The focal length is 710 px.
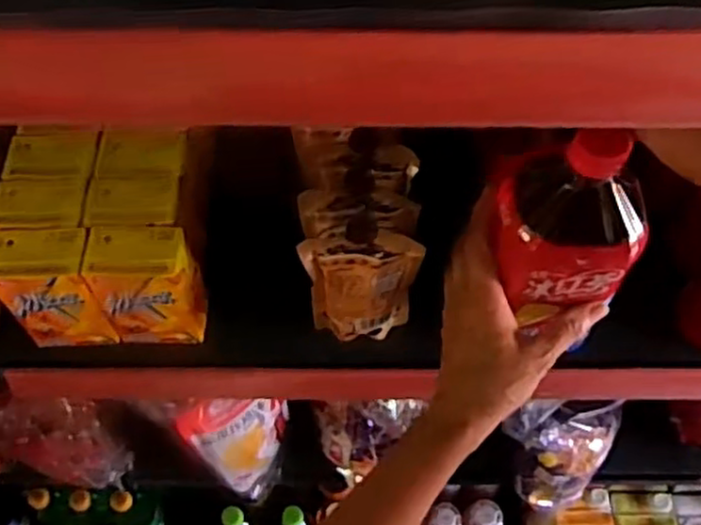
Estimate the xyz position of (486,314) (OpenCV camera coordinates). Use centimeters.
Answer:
(9.0, 3.4, 47.0)

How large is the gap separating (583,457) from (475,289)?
0.421 meters

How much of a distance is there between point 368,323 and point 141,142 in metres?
0.222

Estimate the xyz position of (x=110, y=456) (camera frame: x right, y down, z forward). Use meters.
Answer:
(-0.295, 0.239, 0.877)

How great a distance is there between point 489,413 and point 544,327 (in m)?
0.071

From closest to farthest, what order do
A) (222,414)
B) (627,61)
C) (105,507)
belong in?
1. (627,61)
2. (222,414)
3. (105,507)

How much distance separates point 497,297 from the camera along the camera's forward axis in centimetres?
47.3

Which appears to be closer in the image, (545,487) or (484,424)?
(484,424)

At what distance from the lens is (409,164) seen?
518 mm

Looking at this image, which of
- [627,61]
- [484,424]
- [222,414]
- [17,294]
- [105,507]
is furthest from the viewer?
[105,507]

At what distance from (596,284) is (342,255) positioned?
16.8 cm

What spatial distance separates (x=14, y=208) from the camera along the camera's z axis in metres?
0.519

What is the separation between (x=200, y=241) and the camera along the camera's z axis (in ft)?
1.969

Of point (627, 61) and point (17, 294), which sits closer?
point (627, 61)

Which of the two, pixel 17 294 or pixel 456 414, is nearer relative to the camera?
pixel 456 414

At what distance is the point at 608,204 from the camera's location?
430 mm

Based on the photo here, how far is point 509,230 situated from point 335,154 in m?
0.140

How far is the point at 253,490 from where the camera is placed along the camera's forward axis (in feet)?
2.958

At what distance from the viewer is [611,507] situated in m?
1.120

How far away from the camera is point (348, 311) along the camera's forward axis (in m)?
0.531

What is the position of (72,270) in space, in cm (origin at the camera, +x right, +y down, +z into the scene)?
(-19.1, 0.6, 49.0)

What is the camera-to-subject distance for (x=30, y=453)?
79.1 centimetres

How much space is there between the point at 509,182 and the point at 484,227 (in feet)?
0.110
